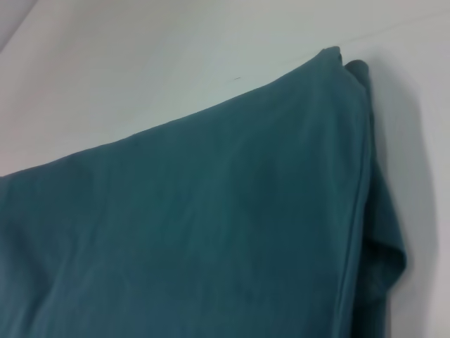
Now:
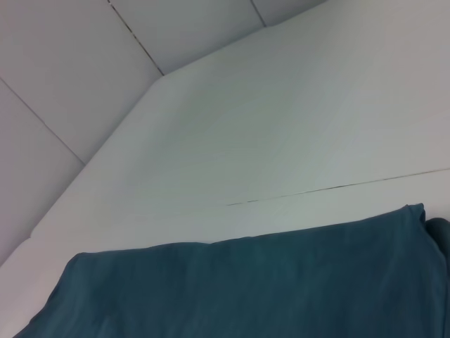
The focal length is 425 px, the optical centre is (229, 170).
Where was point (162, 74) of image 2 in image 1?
out of view
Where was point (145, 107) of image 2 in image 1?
[30, 28]
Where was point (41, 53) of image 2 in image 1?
out of view
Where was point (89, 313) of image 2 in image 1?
out of view
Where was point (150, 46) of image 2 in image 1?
out of view
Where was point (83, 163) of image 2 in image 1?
out of view
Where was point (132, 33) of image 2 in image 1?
out of view
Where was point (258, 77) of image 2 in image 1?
out of view
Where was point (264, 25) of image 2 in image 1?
out of view
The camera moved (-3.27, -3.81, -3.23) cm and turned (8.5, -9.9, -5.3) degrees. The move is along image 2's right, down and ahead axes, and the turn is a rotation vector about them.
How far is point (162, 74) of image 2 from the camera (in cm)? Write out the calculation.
In image 1: out of view, so can't triangulate
Depth ≈ 125.4 cm
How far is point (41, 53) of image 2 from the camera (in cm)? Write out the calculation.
In image 1: out of view, so can't triangulate
Depth ≈ 99.6 cm
